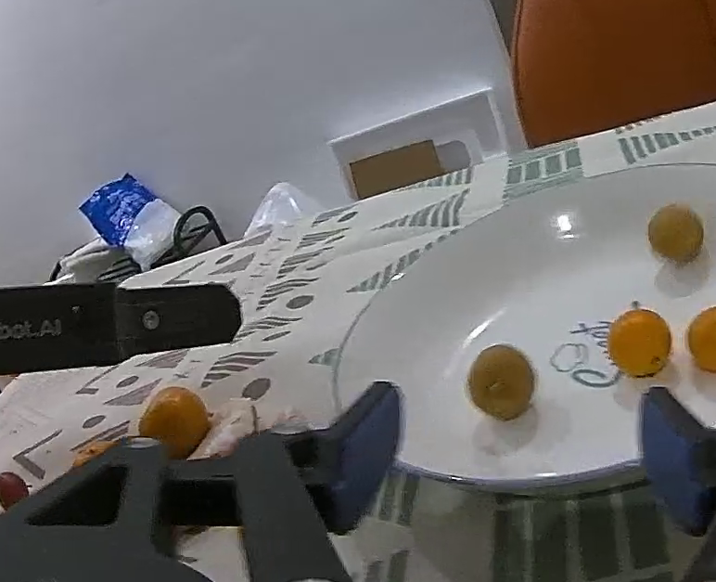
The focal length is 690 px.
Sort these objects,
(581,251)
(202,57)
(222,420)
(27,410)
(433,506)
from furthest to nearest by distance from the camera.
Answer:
(202,57) → (27,410) → (222,420) → (581,251) → (433,506)

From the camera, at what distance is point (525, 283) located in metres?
0.326

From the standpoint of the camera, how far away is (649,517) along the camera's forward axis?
0.636 ft

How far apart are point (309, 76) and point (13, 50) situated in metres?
1.106

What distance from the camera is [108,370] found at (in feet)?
1.648

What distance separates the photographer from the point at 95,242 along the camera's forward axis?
212.5cm

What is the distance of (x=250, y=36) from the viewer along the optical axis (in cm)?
179.6

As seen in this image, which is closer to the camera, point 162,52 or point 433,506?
point 433,506

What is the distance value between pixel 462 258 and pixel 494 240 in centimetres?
1.9

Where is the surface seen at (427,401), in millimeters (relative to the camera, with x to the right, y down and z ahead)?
(27, 45, 280)

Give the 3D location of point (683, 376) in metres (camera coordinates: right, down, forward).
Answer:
(0.116, 0.033, 0.231)

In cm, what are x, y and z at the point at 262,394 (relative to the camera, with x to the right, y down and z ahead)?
(-5.2, 5.5, 36.6)

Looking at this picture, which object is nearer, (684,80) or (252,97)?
(684,80)

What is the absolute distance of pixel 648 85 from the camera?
2.202 feet

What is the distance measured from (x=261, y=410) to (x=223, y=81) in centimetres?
169.7

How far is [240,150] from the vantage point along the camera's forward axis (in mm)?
1976

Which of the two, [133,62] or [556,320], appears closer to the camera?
[556,320]

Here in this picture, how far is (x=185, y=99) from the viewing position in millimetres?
1950

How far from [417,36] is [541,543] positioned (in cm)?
163.2

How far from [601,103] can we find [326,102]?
125.3cm

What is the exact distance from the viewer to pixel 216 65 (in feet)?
6.125

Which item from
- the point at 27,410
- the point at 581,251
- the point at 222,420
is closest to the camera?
the point at 581,251

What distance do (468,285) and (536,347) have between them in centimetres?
5.2
